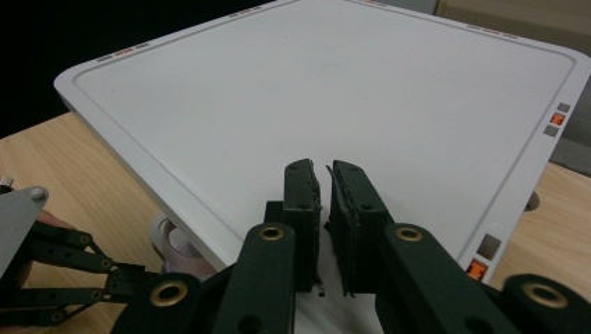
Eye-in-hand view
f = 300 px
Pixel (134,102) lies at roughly 17 cm from the camera.
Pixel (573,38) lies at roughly 113 cm from the camera.
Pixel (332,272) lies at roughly 9 cm from the camera.
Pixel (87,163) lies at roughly 38 cm from the camera.
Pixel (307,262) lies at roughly 8 cm from the camera.
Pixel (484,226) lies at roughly 11 cm from the camera.
